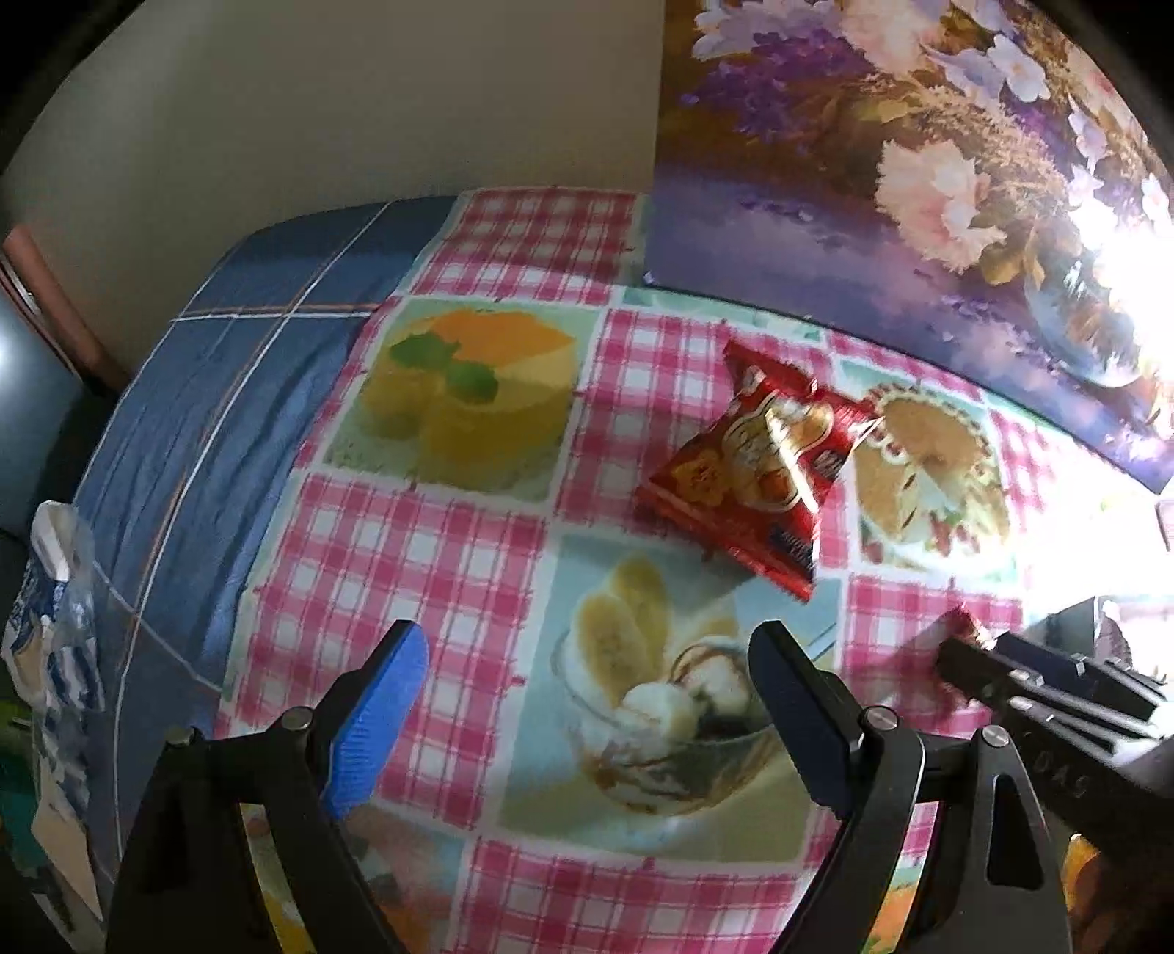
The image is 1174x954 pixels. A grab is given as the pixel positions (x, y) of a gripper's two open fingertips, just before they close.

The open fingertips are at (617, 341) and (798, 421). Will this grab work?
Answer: No

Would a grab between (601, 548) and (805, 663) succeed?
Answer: No

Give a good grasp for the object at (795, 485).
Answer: [[693, 409], [853, 494]]

